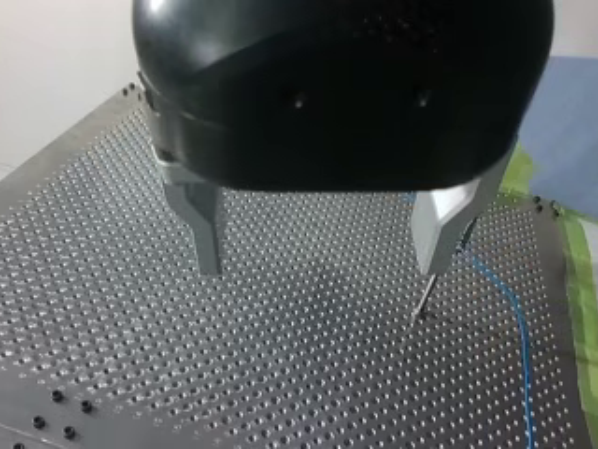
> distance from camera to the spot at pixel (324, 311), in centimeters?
That's 69.8 cm.
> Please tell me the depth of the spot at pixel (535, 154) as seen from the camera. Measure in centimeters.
It's 119.9 cm away.
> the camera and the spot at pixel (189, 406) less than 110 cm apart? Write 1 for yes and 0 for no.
1
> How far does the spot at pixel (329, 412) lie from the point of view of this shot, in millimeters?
The depth is 581 mm.
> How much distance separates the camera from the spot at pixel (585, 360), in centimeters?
72.5 cm.
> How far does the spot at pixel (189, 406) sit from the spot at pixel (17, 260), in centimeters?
I'd say 28.5 cm.
